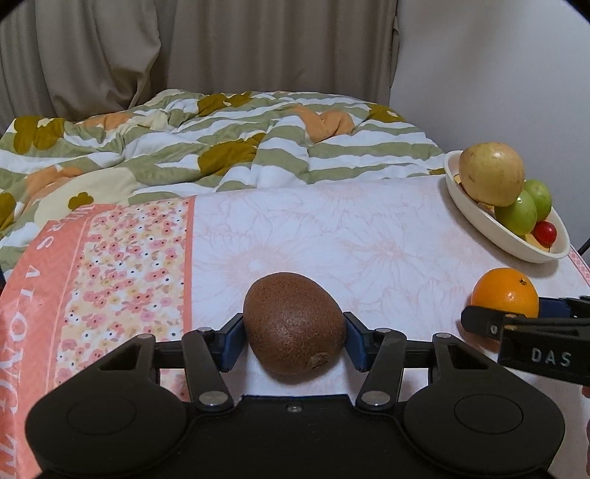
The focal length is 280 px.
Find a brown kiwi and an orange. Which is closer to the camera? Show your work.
Brown kiwi: at (295, 328), depth: about 12.2 cm
Orange: at (505, 290), depth: about 14.6 cm
Depths: 12.2 < 14.6
Closer: brown kiwi
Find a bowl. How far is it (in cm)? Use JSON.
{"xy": [476, 213], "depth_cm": 22.6}
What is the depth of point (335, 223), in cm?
23.7
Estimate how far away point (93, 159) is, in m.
0.60
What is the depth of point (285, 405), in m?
0.06
